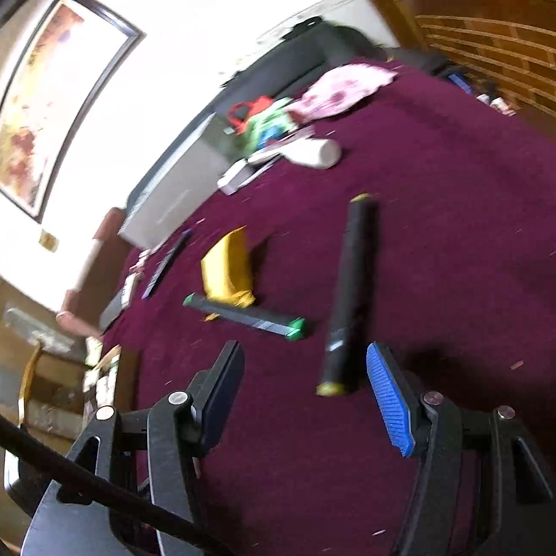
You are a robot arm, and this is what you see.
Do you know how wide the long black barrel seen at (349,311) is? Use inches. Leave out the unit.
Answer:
0.9
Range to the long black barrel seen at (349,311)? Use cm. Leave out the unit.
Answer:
15.9
